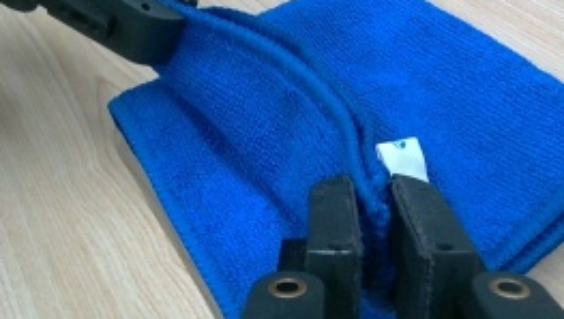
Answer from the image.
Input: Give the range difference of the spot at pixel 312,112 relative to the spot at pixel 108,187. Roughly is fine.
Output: -7 centimetres
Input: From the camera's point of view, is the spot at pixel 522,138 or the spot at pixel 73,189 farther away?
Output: the spot at pixel 73,189
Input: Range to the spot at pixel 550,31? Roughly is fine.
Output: 21 centimetres
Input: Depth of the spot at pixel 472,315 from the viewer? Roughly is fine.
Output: 6 centimetres
